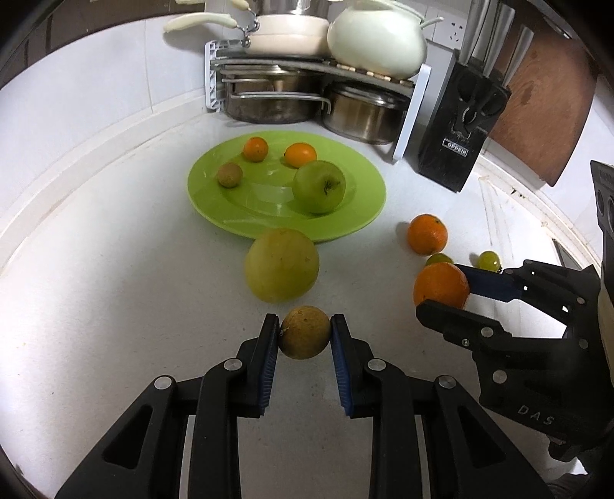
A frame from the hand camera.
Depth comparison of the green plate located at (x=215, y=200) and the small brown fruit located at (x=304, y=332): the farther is the green plate.
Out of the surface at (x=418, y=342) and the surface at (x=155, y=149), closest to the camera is the surface at (x=418, y=342).
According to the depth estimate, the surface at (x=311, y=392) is 13 centimeters from the camera.
